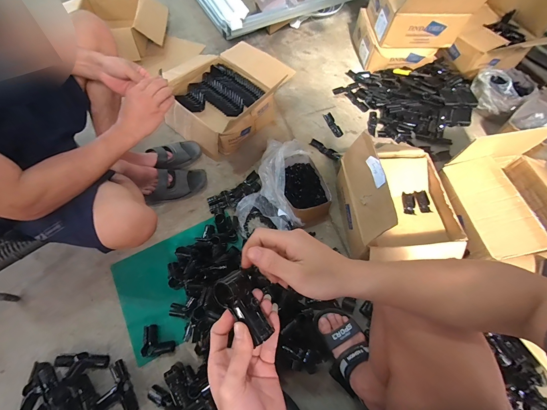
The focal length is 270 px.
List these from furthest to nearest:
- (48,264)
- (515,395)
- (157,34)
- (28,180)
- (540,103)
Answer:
(157,34) > (540,103) > (48,264) > (515,395) > (28,180)

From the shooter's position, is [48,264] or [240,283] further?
[48,264]

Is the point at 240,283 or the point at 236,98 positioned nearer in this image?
the point at 240,283

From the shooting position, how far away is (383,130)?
3.550 ft

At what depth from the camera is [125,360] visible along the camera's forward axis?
2.340 feet

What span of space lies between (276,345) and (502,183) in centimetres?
83.0

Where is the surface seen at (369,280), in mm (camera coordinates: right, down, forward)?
(105, 84, 302)

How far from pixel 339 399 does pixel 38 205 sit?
81.5 centimetres

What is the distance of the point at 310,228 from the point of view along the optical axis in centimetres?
92.7

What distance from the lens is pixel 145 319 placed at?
0.773 metres

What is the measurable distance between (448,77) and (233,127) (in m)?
0.920

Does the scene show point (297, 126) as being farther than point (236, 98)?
Yes

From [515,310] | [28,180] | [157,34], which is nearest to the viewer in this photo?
[515,310]

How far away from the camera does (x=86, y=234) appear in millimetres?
541

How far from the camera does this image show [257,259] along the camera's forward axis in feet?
0.983

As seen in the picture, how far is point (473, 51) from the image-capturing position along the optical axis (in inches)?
44.81

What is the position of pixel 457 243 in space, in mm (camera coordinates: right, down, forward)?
(493, 105, 737)

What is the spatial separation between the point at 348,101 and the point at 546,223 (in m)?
0.782

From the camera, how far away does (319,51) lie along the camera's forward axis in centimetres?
130.6

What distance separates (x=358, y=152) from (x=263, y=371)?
64.4cm

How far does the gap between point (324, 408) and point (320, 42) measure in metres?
1.477

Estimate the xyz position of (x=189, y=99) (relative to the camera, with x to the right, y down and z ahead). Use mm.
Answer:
(-319, -400, 1035)

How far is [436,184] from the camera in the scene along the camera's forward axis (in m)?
0.850
